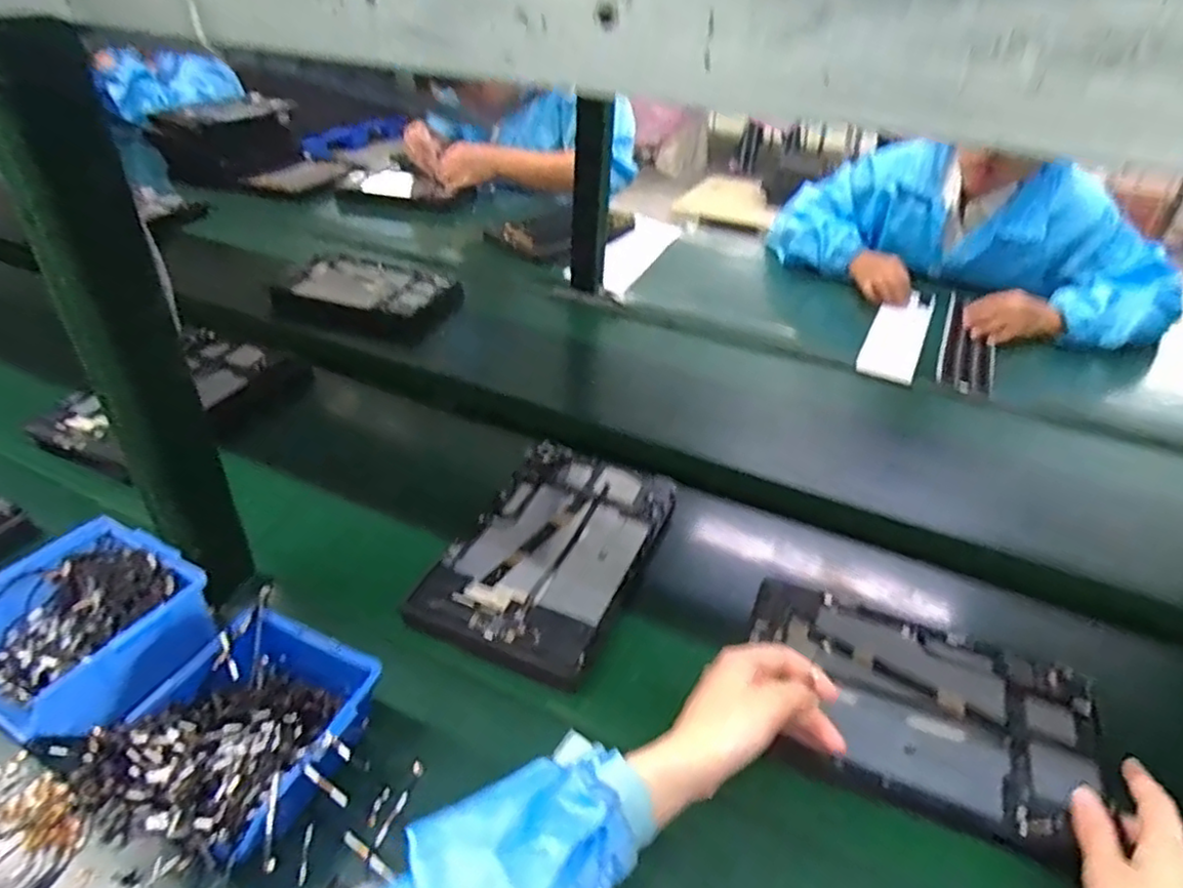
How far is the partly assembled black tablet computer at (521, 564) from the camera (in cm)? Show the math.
Edges: (594, 458), (480, 657)
Real size ≈ 20.3 cm
Apparent size = √((594 - 480)² + (657 - 458)²) = 229 px
Focal length ≈ 690 px
Distance = focal length × real size / apparent size = 690 × 20.3 / 229 = 61.2 cm
